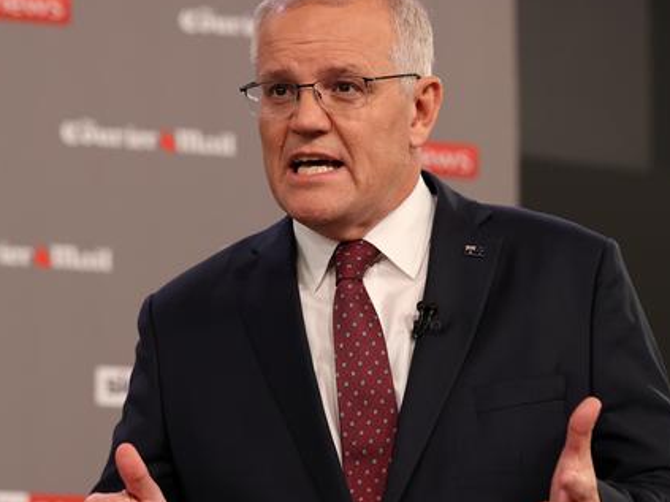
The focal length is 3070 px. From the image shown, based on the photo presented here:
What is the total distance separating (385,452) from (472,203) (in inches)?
24.9

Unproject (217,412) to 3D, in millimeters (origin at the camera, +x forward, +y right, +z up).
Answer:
(4744, -181, -250)

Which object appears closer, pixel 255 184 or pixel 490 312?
pixel 490 312

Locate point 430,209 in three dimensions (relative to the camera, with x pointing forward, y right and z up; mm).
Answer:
(5030, 156, 67)

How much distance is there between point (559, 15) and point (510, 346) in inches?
237

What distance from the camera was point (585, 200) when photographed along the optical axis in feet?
33.6

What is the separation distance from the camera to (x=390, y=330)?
472 centimetres

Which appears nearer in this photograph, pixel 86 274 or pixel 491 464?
pixel 491 464

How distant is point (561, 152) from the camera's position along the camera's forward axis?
1030 cm

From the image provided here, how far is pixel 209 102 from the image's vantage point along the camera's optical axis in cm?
943

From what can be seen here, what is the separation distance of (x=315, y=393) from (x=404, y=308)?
0.87 ft

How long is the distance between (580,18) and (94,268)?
221cm

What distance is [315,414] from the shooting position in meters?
4.52

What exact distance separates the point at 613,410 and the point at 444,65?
214 inches

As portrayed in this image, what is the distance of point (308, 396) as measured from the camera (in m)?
4.57

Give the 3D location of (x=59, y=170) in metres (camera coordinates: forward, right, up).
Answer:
(9.20, -0.83, 0.24)

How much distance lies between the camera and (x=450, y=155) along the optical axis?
976 cm

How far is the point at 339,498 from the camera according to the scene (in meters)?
4.36

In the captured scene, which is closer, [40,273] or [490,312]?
[490,312]

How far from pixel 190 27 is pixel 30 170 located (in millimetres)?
727

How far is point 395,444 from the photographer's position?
438 cm
